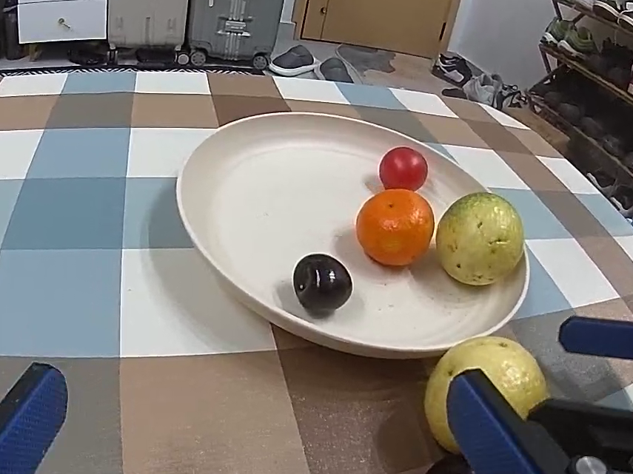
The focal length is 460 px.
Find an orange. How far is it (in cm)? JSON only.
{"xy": [393, 228], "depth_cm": 21.4}
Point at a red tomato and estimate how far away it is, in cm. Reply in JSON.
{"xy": [401, 171], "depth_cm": 27.5}
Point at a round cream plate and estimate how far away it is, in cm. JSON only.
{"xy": [274, 188], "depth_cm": 27.0}
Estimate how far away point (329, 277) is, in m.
0.191
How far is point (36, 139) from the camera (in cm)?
28.8
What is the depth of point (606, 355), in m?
0.171
